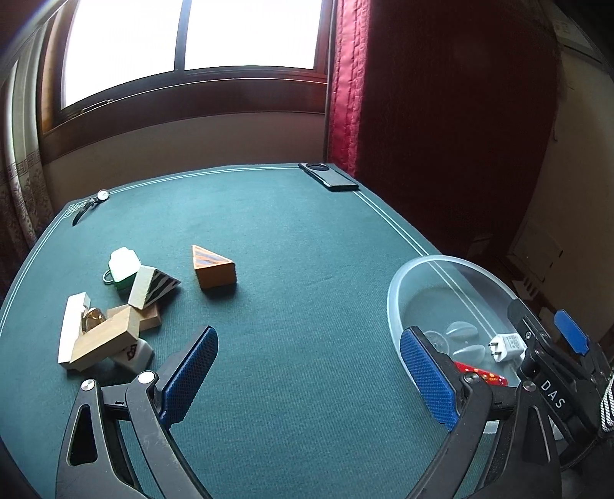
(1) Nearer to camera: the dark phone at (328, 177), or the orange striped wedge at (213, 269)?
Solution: orange striped wedge
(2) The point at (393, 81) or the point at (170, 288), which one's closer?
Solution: point at (170, 288)
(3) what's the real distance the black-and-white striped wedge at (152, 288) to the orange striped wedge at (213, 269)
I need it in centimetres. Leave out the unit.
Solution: 6.6
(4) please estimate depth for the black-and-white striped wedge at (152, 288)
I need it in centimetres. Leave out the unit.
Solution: 18.8
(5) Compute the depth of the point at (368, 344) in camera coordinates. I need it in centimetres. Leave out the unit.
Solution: 20.7
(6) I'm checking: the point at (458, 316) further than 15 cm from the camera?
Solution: yes
